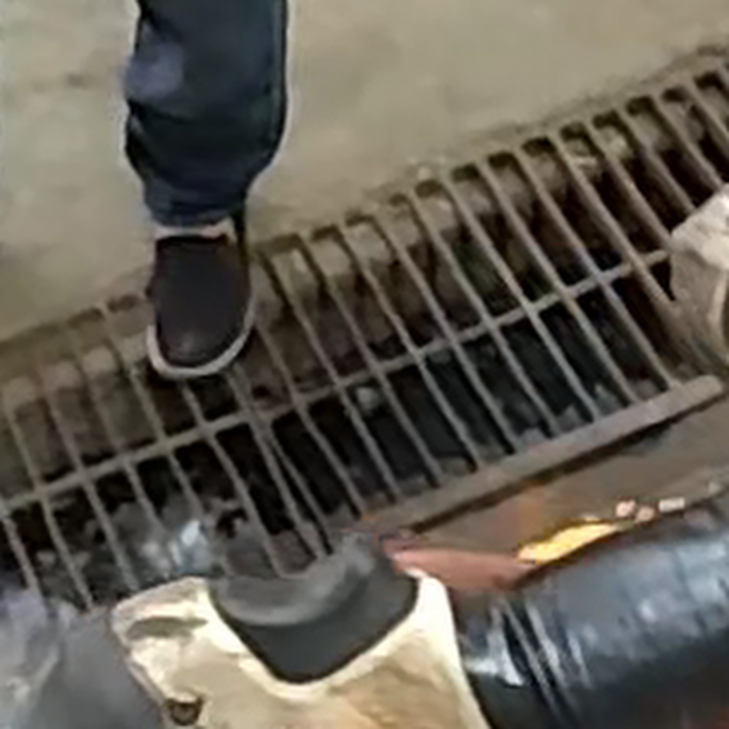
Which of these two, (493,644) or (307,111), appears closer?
(493,644)

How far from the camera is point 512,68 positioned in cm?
212.0

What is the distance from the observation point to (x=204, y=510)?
193.3 cm

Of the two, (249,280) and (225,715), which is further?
(249,280)

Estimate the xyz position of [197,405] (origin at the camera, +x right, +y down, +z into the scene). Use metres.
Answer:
(-0.170, 0.043, 1.933)

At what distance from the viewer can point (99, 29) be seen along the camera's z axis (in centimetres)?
218.1

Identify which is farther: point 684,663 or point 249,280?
point 249,280

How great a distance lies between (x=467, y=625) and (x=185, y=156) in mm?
1559

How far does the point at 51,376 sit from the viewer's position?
194.0 centimetres

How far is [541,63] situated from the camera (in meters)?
2.120

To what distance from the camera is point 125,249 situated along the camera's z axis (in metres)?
2.008

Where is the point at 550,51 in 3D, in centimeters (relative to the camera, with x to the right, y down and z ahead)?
(21.1, -35.0, 214.3)

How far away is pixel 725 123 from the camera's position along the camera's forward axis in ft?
6.825

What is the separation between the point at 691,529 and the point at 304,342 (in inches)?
68.01

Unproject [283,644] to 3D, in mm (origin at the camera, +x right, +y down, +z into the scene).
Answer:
(-14, 47, 314)

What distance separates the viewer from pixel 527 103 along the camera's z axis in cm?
209.8

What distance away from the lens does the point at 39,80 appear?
2.166 meters

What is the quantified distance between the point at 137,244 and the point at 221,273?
0.135m

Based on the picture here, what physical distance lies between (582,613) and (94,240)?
173.4 centimetres

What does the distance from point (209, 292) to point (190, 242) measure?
5.5cm

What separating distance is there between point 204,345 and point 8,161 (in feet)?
1.005
